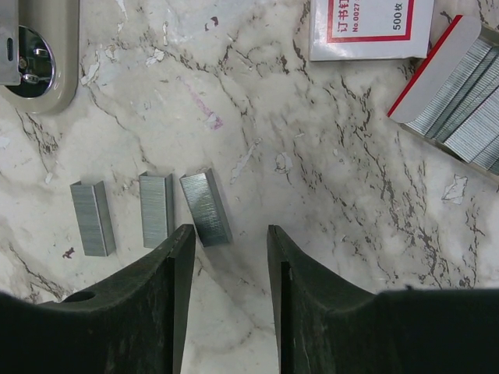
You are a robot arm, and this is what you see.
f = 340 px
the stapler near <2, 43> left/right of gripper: Left.
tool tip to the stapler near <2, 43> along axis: 3 cm.
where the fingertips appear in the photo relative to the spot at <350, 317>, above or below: Above.
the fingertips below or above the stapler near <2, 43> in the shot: Below.
